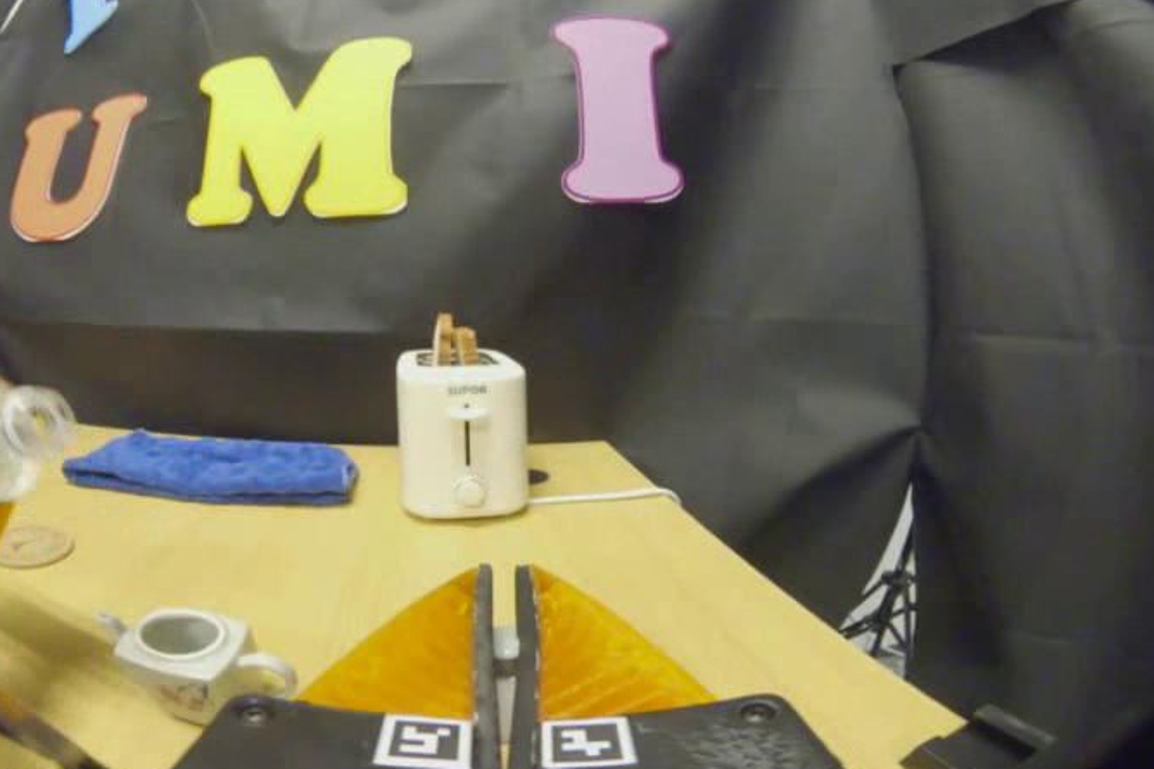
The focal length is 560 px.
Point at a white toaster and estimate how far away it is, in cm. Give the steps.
Pixel: (463, 403)
Edge pixels: (399, 435), (525, 432)
Size in pixels = sqrt((525 - 399)^2 + (435 - 432)^2) = 126 px
Actual size ≈ 12.1 cm
Distance = focal length * actual size / size in pixels = 560 * 12.1 / 126 = 53.8 cm
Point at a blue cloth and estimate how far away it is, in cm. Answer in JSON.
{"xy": [234, 472], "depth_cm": 54.1}
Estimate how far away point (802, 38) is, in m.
0.65
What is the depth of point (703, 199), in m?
0.71
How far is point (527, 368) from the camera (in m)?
0.77
